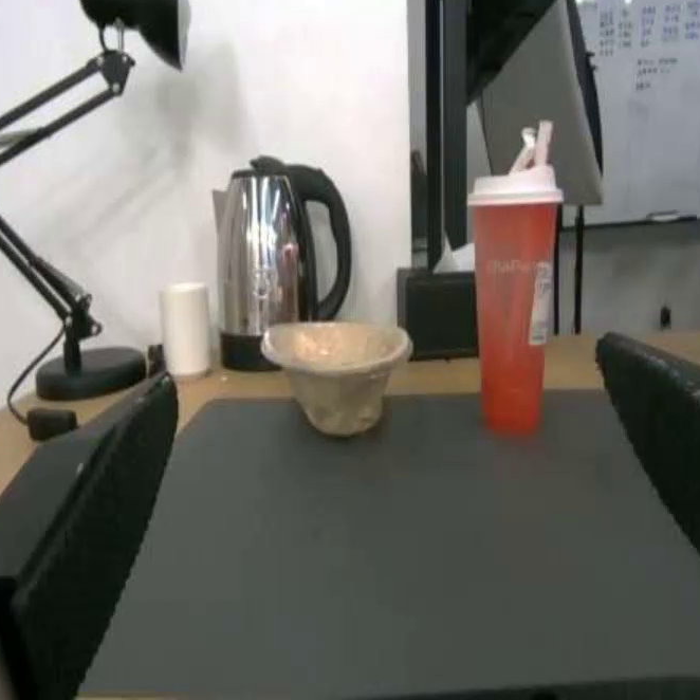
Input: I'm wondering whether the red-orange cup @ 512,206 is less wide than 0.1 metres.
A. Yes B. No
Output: A.
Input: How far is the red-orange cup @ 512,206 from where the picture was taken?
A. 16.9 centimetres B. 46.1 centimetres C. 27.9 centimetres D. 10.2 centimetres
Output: B.
